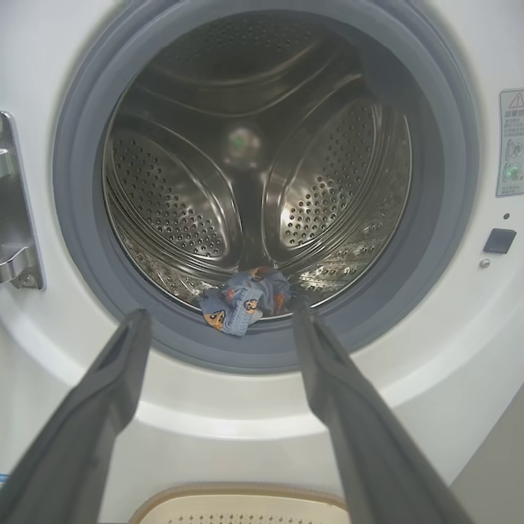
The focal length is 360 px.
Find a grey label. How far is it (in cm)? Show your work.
Location: (518, 111)
Edge pixels: (514, 194), (517, 89)
Apparent span = √((517 - 514)² + (194 - 89)²) = 105 px
Actual span ≈ 8.1 cm
Depth = focal length · actual span / apparent span = 360 · 8.1 / 105 = 27.8 cm
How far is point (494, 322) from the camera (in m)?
0.327
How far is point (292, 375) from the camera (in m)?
0.367
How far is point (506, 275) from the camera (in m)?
0.317
